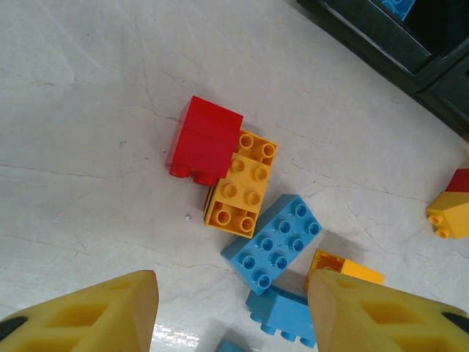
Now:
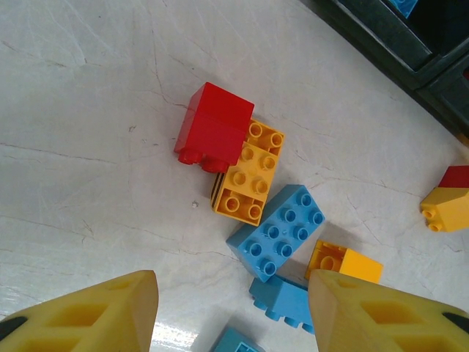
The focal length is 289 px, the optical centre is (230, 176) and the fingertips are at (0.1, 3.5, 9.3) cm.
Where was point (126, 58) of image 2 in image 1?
[115, 74]
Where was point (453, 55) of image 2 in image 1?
[453, 56]
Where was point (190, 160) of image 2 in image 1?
[179, 174]
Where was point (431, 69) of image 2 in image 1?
[430, 71]
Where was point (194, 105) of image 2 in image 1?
[183, 119]
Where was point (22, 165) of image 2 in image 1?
[14, 183]
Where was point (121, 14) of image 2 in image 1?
[109, 31]
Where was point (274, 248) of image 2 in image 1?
[269, 260]
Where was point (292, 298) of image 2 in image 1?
[288, 312]
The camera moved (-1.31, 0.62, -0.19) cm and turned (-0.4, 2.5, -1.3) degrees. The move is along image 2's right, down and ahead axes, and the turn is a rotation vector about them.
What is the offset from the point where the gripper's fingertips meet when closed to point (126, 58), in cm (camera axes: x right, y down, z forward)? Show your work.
Match in image 1: (115, 74)
Lens distortion: small
Without the rotation = (115, 74) rotated by (0.4, -2.5, 1.3) degrees = (102, 67)
Disparity in x = 102 - 126 = -24 px
Pixels from centre = 102 - 230 = -128 px
Depth = (focal length * move right - pixels from centre * move ahead) / disparity = (289 * (-1.31) - (-128) * (-0.19)) / (-24) = (-378.59 - 24.32) / (-24) = -402.91 / (-24) = 16.8 cm
Right of the camera: about -6.1 cm
Down from the camera: about -7.0 cm
Offset = (right, down, depth) - fingertips = (-6.1, -7.0, 16.8) - (0.1, 3.5, 9.3) = (-6.2, -10.5, 7.5) cm
Between the fingers? no
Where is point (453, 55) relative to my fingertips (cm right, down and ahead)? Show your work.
Match in image 1: (453, 56)
Lens distortion: small
Without the rotation = (453, 56) rotated by (0.4, -2.5, 1.3) degrees = (437, 62)
Disparity in x = 437 - 453 = -16 px
Pixels from centre = 437 - 230 = 207 px
Depth = (focal length * move right - pixels from centre * move ahead) / disparity = (289 * (-1.31) - 207 * (-0.19)) / (-16) = (-378.59 - (-39.33)) / (-16) = -339.26 / (-16) = 21.2 cm
Right of the camera: about 16.6 cm
Down from the camera: about -9.0 cm
Offset = (right, down, depth) - fingertips = (16.6, -9.0, 21.2) - (0.1, 3.5, 9.3) = (16.5, -12.5, 11.9) cm
Between the fingers? no
